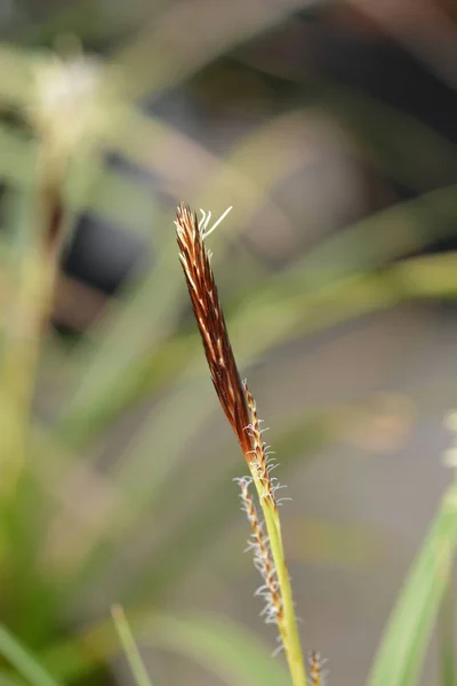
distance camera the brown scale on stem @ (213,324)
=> 10.9 cm.
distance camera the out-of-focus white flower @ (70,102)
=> 18.9 cm.
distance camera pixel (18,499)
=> 24.2 cm.
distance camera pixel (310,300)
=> 24.6 cm.
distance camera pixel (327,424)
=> 25.2 cm.
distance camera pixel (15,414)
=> 24.1 cm.
